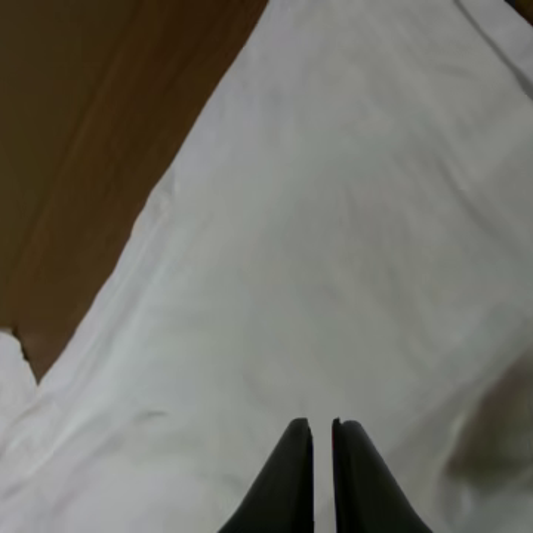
Q1. In the tool frame, what's the up-or-down component of the offset to the white fabric at [382, 215] from the tool axis? Answer in a sentence.
A1. That's 0.020 m up, gripper frame.

Q2. Is the white fabric at [382, 215] on the left or right of the gripper as seen in the photo? Answer in a sentence.
A2. Pretty sure it's right.

Q3. Robot, how far forward along the tool axis is the white fabric at [382, 215] from your fingertips? Tell me briefly.
A3. Approximately 0.079 m.

